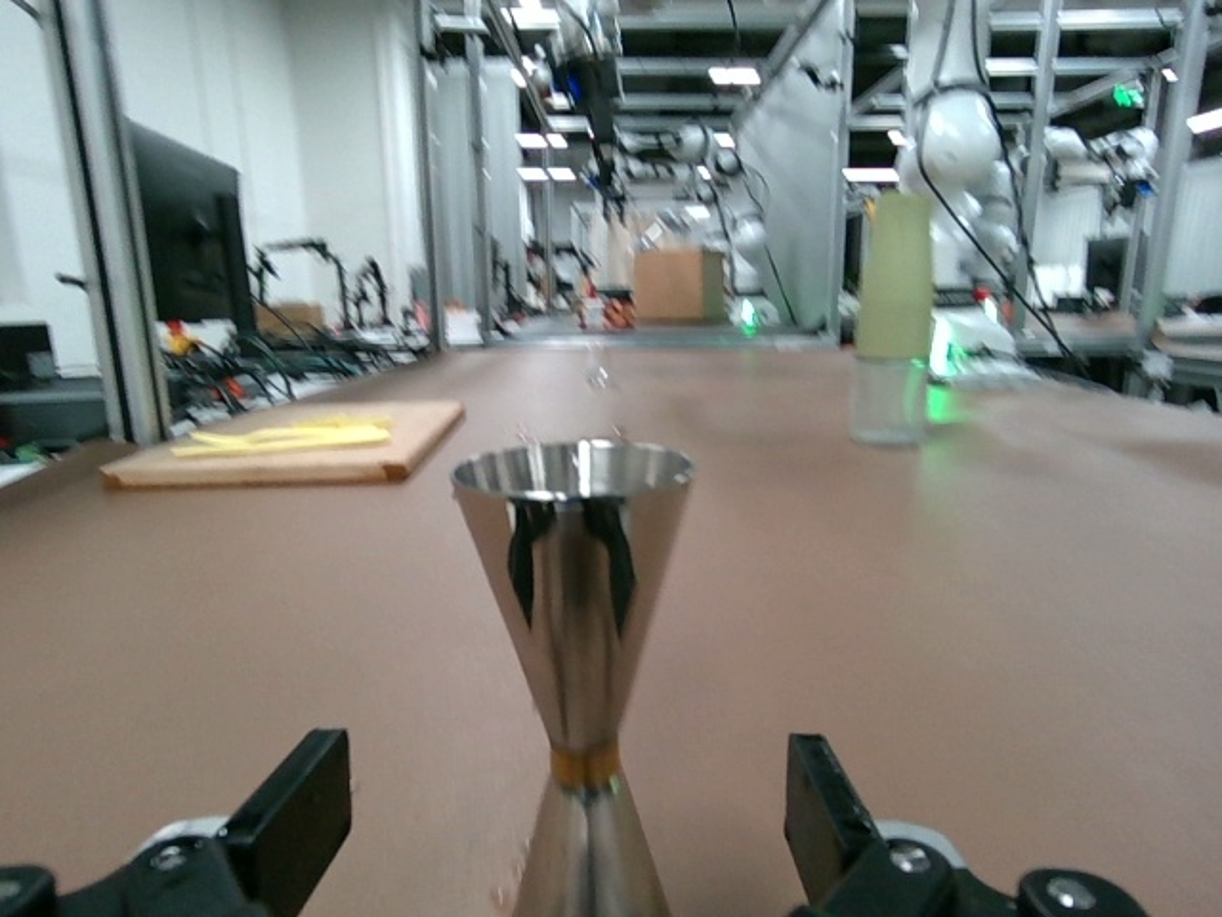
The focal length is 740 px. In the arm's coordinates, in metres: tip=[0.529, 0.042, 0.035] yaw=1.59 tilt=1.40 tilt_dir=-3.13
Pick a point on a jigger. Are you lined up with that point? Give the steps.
Jigger: pixel (573, 554)
Going straight down, the gripper lands at: (573, 775)
Offset right in the picture: about 0.004 m
Offset up in the picture: about -0.016 m (measured parallel to the ground, though from here the point appears above the landing spot)
Picture right, in the arm's axes = (cos(yaw), sin(yaw)) = (cos(1.59), sin(1.59)) = (-0.019, 1.000)
Picture up, in the arm's axes = (-sin(yaw), cos(yaw)) = (-1.000, -0.019)
Move = offset right * picture right + offset up * picture up = 0.004 * (-0.019, 1.000) + (-0.016) * (-1.000, -0.019) = (0.016, 0.004) m
New position = tip + move = (0.529, 0.042) + (0.016, 0.004) = (0.545, 0.046) m
Distance to move = sqrt(0.016^2 + 0.004^2) = 0.016 m
Lined up (within 0.02 m)? 0.016 < 0.02, so yes
